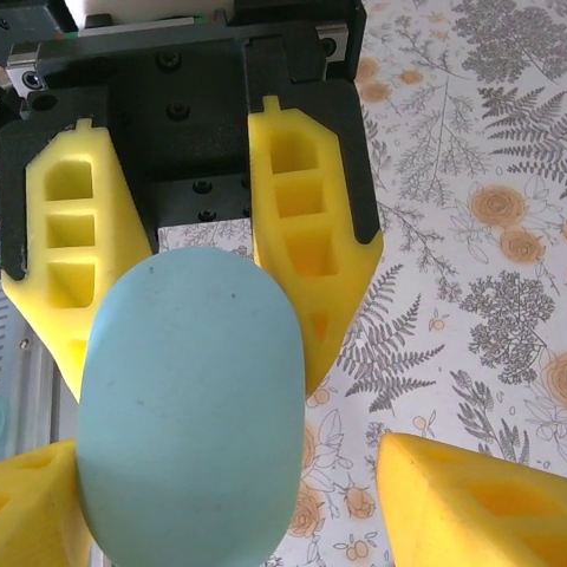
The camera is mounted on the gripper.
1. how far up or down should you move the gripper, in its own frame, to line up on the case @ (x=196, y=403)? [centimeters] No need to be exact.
up 2
